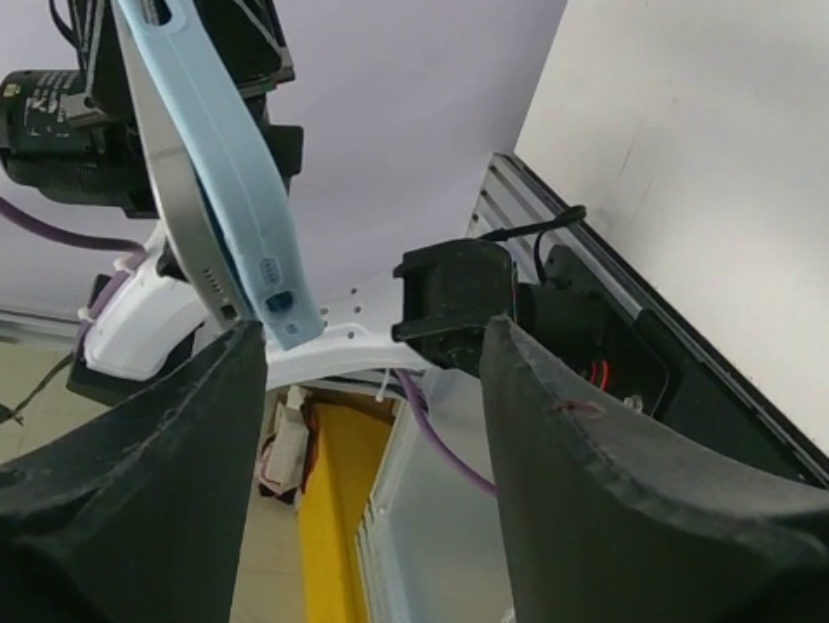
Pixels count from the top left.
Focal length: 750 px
Relative to where the hand is now, is the light blue case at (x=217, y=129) left or right?
=> left
How far forward along the approach axis does the light blue case sit relative to the gripper's fingertips? (in millimetres) Digits only.
=> 13
